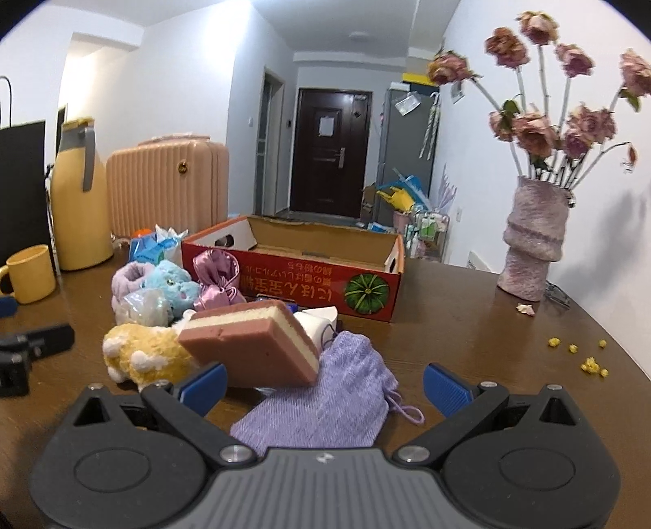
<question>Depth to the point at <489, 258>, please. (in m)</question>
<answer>1.216 m from the camera.</answer>
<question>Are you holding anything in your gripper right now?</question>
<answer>No, the gripper's jaws are open and nothing is held between them.</answer>
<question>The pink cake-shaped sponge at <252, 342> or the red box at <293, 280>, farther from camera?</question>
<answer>The red box is further.</answer>
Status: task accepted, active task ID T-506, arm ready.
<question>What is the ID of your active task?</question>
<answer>The active task ID is T-506.</answer>
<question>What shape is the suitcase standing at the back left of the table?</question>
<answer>Rectangular with rounded corners</answer>
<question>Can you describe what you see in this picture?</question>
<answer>A brown table in a white-walled room holds a red cardboard box, a pile of soft colourful items, a yellow cup and jug, a pink suitcase and a vase of dried flowers, with a black gripper in the foreground.</answer>
